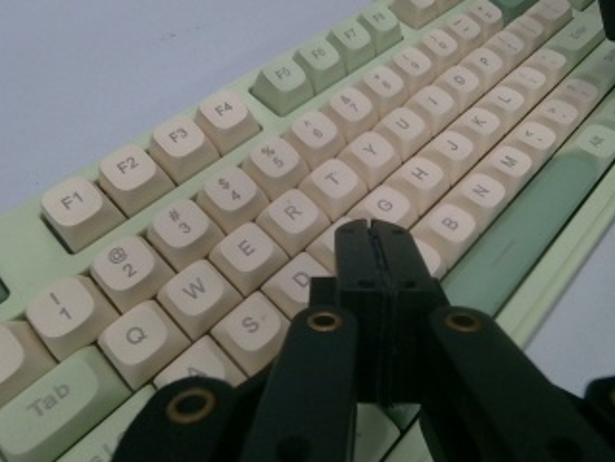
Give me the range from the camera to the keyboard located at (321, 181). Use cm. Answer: Maybe 13.9 cm.
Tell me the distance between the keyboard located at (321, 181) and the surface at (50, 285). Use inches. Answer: Close to 3.3 in.
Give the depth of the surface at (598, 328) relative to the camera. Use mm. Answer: The camera is 143 mm from the surface at (598, 328).
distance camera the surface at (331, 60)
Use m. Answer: The surface at (331, 60) sits about 0.166 m away.
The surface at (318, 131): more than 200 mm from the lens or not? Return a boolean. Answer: False
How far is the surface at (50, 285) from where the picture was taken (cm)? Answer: It's roughly 11.4 cm from the lens.
